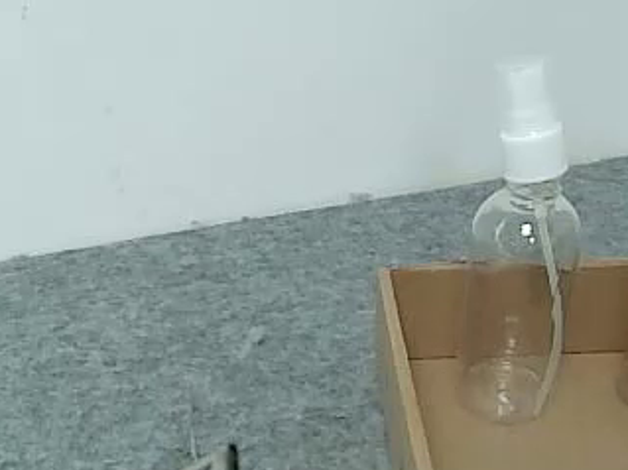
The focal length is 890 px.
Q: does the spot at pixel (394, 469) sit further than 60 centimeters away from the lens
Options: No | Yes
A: No
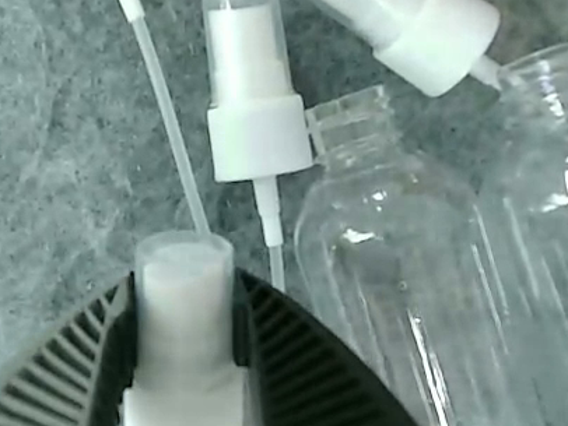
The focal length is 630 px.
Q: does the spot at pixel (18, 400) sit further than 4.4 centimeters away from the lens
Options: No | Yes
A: Yes
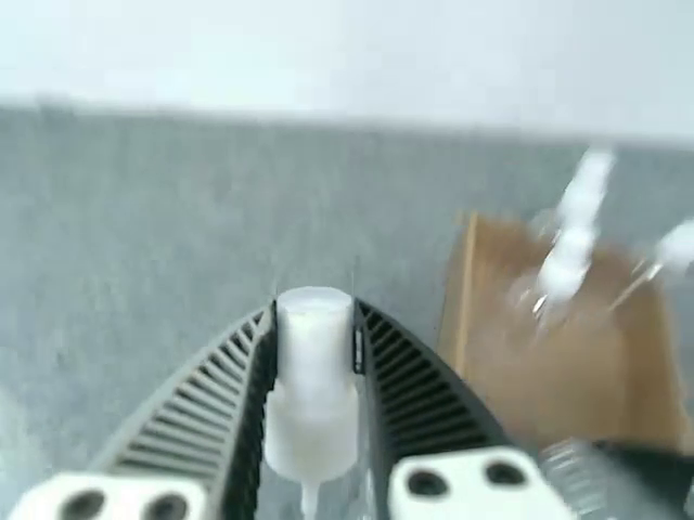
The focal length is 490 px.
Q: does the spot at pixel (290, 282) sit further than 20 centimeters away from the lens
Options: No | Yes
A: Yes
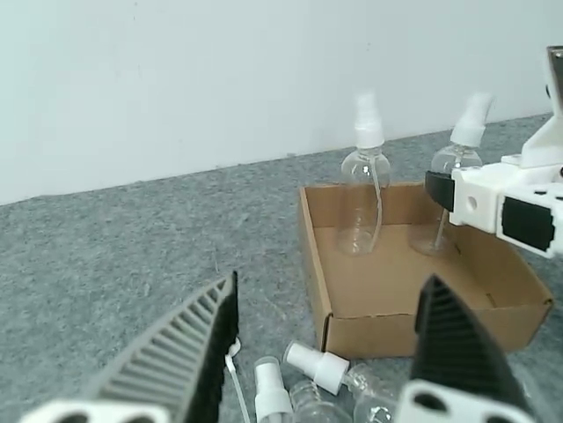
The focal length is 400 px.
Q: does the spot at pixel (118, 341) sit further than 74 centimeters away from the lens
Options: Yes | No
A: No
